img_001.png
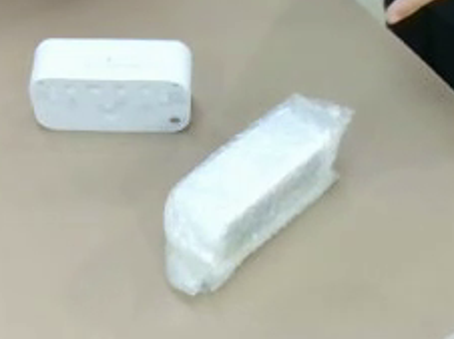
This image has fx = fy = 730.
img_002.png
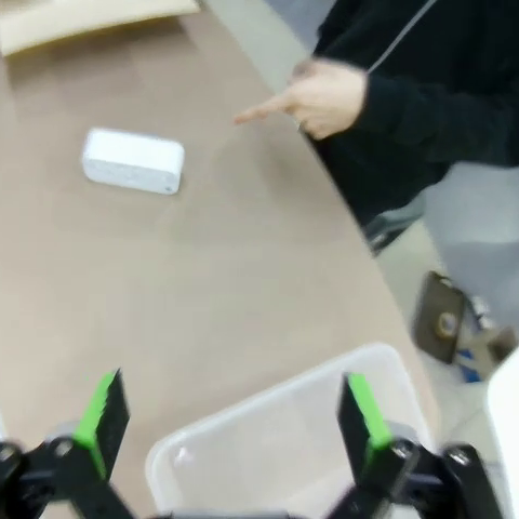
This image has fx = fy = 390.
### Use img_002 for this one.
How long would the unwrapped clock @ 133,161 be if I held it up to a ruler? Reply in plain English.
Approximately 13.7 centimeters.

